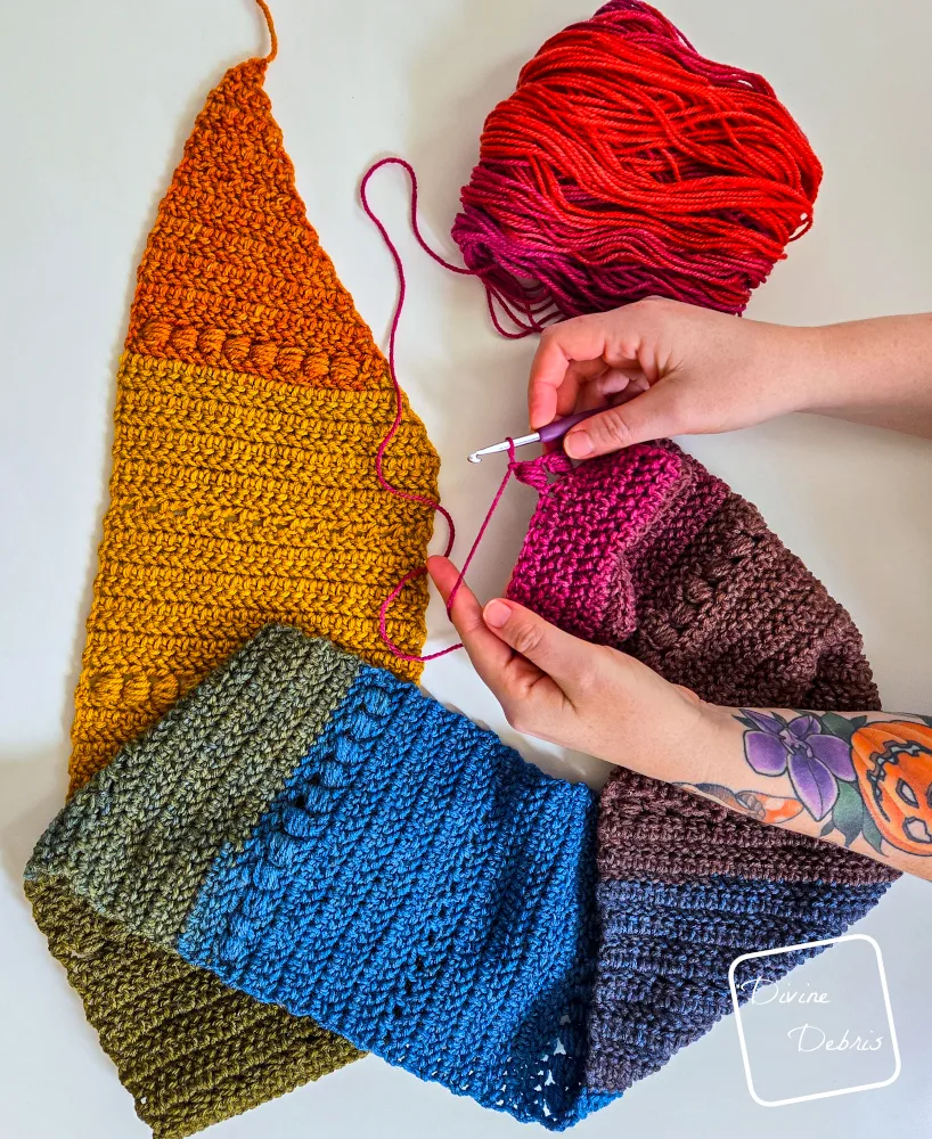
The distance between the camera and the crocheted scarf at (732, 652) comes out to 58.5 cm.
